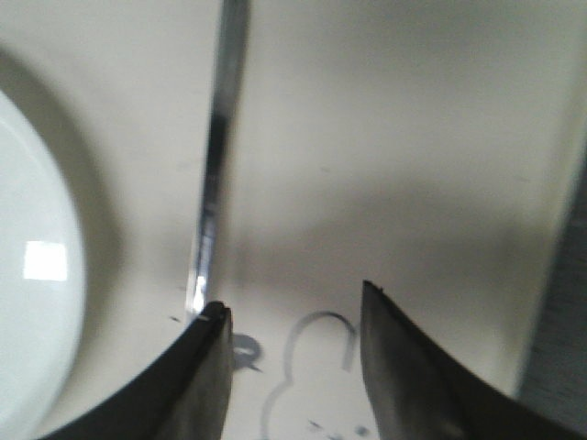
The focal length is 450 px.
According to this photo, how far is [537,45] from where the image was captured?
165 mm

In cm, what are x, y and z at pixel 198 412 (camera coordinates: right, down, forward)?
(-1.6, 3.6, 8.1)

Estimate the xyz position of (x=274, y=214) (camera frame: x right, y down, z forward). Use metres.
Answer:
(-0.006, 0.002, 0.173)

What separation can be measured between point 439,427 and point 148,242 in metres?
0.13

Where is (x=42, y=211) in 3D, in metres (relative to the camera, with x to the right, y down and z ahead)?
(-0.092, 0.001, 0.168)

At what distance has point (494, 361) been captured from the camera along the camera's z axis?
0.18 m

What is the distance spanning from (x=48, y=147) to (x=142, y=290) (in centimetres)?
6.4

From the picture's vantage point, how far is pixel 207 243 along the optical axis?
0.17 metres

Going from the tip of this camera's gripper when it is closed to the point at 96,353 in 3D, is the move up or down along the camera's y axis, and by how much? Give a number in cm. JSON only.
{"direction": "down", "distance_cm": 2.4}

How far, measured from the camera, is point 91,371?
0.18 metres

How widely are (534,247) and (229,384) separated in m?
0.13

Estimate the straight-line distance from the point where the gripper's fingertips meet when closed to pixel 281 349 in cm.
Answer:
6.6

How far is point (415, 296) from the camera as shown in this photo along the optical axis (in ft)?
0.58

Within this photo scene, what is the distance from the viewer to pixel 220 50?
0.542ft

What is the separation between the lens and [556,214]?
0.559ft

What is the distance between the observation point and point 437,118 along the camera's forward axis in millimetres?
168

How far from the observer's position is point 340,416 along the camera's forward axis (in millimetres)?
181

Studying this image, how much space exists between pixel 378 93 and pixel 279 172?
0.05 m

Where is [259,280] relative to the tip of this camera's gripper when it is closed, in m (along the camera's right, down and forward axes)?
(-0.015, -0.004, 0.059)

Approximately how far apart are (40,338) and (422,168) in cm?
15.8

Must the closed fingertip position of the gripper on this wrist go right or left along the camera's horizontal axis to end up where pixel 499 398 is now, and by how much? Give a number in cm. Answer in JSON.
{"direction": "right", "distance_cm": 2.9}

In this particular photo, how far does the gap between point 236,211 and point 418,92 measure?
81mm
